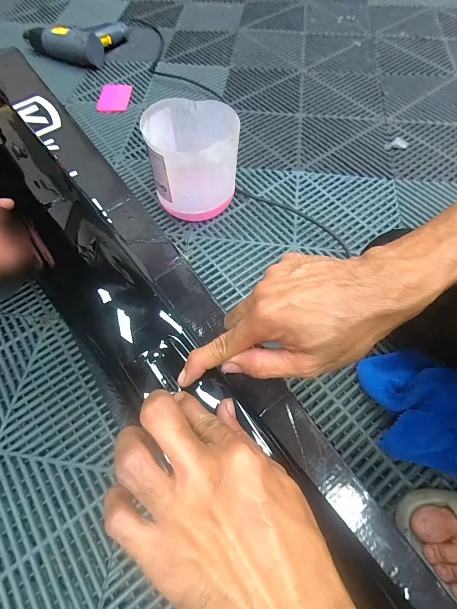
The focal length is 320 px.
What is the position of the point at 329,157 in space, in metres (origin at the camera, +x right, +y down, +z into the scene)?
(0.220, -0.322, 0.694)

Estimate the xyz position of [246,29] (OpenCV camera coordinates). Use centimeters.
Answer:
(5.7, -87.3, 99.0)

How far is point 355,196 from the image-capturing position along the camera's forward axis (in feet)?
2.12

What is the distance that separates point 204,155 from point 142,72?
0.62 metres

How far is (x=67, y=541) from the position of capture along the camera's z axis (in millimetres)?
399

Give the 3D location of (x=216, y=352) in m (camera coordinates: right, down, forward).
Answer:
(-0.009, 0.036, 0.247)

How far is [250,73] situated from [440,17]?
745 millimetres

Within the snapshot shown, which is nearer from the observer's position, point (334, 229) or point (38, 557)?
point (38, 557)

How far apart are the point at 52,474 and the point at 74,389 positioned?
112 millimetres

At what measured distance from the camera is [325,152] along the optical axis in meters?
0.70

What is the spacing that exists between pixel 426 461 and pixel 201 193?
500mm

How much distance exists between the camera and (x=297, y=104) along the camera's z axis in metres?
0.78

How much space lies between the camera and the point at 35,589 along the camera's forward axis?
1.246ft

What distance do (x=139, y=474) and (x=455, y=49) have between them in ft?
4.34

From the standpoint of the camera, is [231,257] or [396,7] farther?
[396,7]

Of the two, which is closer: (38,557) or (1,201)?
(1,201)

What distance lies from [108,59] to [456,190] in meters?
0.97

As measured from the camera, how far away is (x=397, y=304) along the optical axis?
0.22 meters

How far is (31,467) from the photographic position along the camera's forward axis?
0.43 m

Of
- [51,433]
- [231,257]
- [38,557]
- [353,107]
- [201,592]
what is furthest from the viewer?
[353,107]

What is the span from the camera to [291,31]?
97.6 centimetres

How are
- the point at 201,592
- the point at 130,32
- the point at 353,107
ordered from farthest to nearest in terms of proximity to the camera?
the point at 130,32 > the point at 353,107 > the point at 201,592

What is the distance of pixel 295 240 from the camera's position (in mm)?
597
